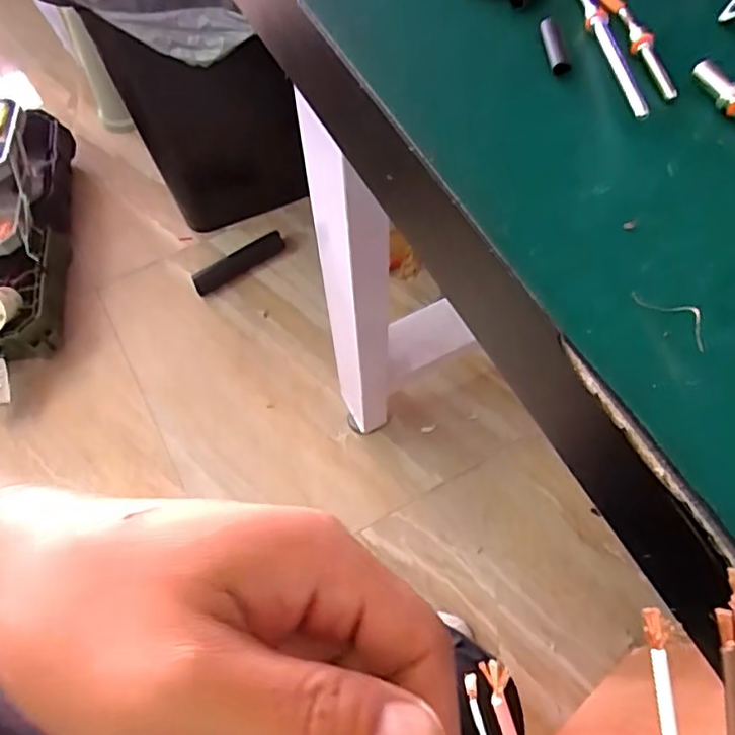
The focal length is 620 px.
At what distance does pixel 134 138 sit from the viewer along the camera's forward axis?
1.247 metres

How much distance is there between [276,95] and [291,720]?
799mm

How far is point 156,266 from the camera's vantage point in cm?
110.0

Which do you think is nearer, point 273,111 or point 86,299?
point 273,111

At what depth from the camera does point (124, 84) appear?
0.808m

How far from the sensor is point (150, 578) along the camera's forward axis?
13.6cm

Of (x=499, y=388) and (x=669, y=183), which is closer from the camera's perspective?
(x=669, y=183)

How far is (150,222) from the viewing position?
46.33 inches

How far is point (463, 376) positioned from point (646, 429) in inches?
35.45

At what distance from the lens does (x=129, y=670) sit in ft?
0.407

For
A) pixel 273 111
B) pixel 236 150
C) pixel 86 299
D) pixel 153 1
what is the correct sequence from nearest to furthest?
pixel 153 1 < pixel 273 111 < pixel 236 150 < pixel 86 299

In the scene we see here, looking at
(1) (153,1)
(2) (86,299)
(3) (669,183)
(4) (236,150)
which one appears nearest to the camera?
(3) (669,183)

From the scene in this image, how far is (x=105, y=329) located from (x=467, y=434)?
2.103 ft

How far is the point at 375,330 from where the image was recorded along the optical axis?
0.718 m

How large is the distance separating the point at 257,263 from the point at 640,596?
0.807 metres

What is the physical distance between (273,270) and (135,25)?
49.1 centimetres

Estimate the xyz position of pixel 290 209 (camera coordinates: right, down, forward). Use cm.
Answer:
(-14.4, -29.4, 115.7)

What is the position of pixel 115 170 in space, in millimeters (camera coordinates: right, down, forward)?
(-480, -376, 1190)

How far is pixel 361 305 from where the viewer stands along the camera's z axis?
2.168 ft

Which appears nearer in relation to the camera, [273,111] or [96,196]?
[273,111]

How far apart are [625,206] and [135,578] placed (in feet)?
0.451

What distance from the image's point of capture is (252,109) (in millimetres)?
834

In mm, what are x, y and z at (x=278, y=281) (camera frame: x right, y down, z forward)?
(-157, -151, 1102)
